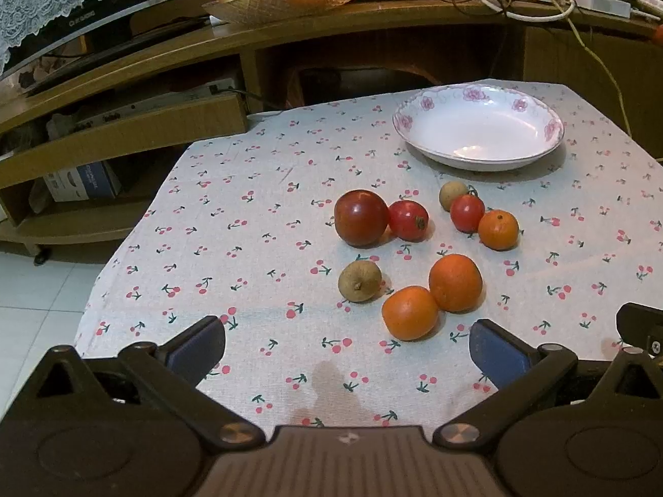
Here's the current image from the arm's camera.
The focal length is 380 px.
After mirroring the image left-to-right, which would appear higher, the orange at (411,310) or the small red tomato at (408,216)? the small red tomato
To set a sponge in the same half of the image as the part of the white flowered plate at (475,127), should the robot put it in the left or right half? right
